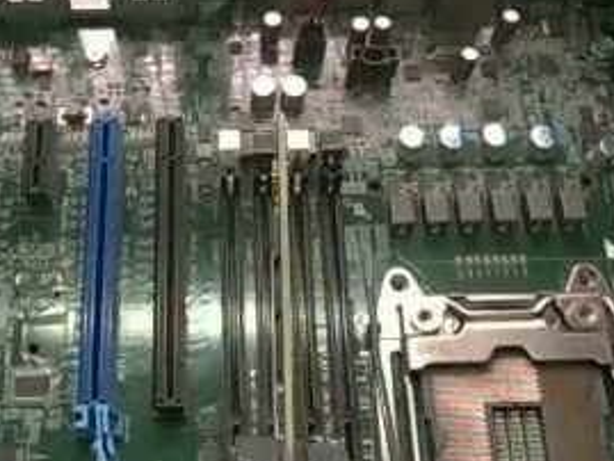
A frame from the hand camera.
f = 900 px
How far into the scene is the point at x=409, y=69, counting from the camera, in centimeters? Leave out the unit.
30.3
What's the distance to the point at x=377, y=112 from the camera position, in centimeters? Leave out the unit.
29.6
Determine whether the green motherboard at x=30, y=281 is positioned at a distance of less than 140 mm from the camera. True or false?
False.
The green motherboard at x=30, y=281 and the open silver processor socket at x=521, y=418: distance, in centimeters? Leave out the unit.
14.7
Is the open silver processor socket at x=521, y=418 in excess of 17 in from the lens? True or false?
False.
